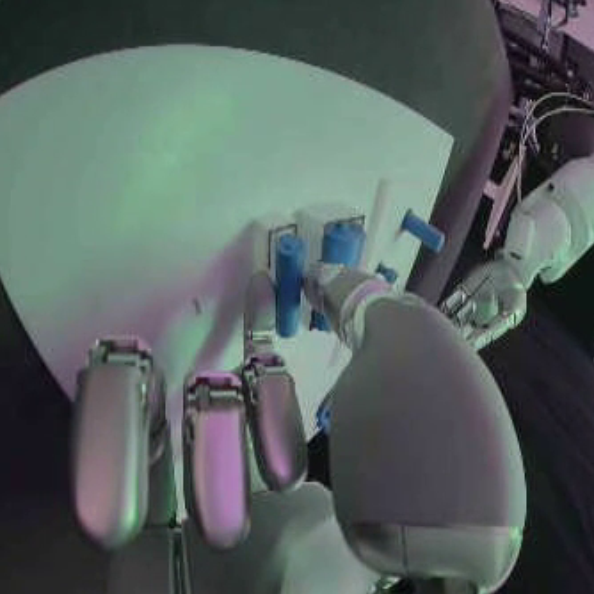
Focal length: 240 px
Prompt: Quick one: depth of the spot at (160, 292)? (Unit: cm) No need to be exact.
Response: Close to 10 cm.

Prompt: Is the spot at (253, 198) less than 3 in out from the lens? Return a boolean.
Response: false

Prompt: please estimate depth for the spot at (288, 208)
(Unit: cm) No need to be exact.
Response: That's 14 cm.

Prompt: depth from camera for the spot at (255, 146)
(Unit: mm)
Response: Estimated at 107 mm.

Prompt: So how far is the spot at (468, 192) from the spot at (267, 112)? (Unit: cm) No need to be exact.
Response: Close to 51 cm.

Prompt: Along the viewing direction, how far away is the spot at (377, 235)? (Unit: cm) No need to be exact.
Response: The spot at (377, 235) sits about 21 cm away.

